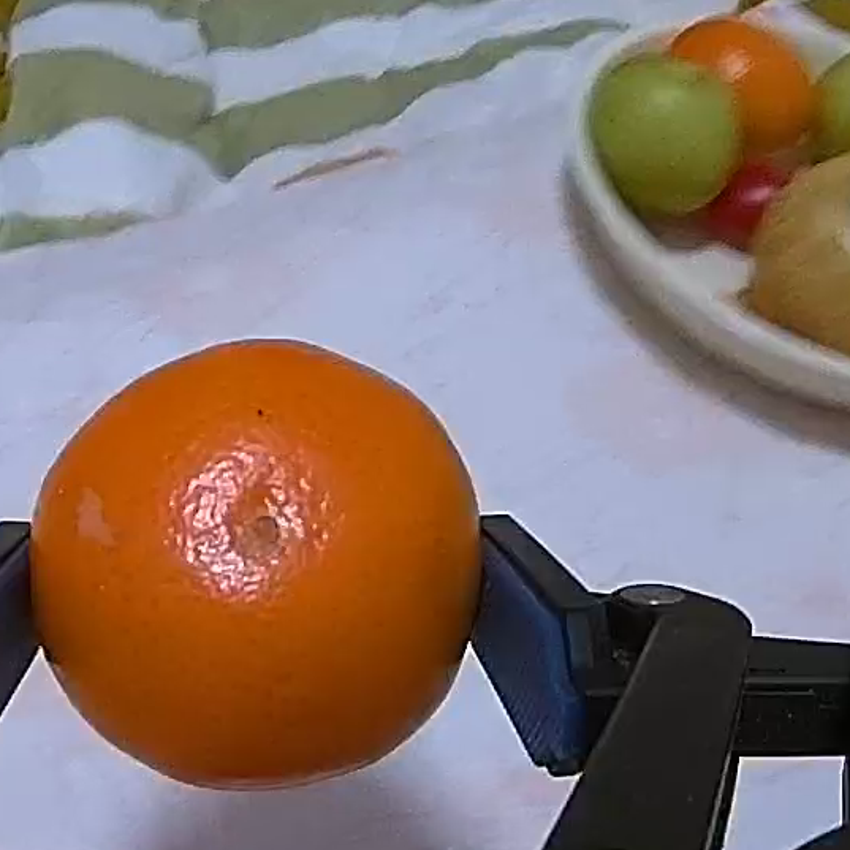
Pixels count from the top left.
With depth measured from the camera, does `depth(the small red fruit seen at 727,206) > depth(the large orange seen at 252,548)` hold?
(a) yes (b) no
a
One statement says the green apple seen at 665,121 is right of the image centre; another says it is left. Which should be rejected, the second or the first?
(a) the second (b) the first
a
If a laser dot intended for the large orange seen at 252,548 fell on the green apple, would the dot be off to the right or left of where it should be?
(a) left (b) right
b
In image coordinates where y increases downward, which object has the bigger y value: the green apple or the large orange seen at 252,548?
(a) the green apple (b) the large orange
b
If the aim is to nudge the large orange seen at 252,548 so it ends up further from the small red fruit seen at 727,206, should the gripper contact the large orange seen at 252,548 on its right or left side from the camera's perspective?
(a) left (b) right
b
